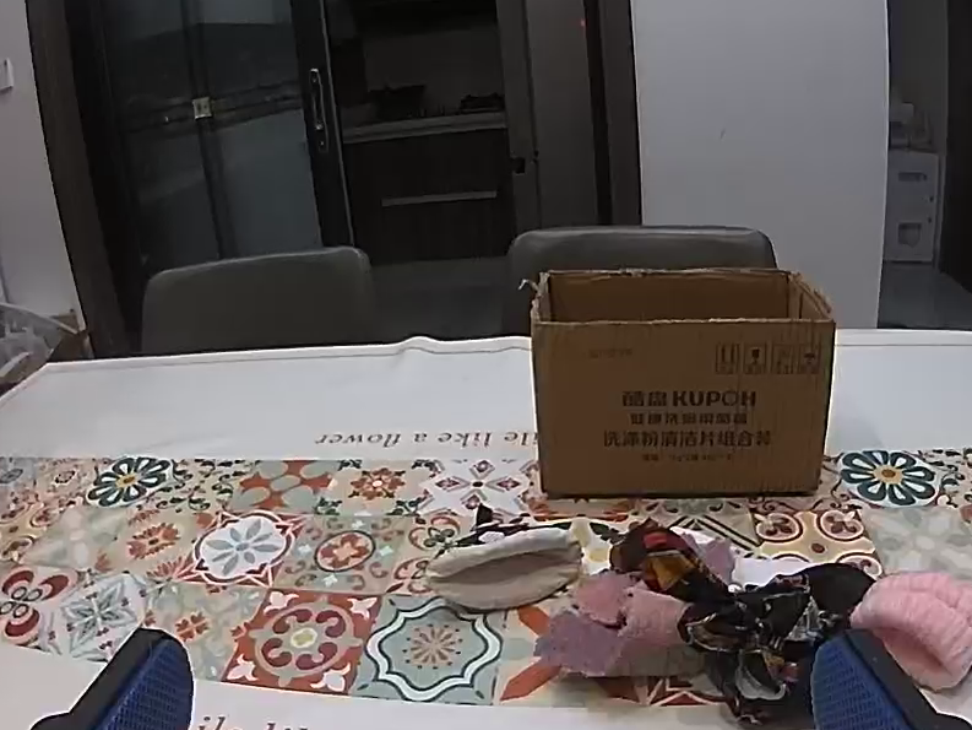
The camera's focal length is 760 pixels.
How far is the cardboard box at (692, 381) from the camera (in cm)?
59.5
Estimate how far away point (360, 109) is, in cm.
379.8
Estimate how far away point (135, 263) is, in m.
2.015
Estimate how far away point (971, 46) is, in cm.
279.6
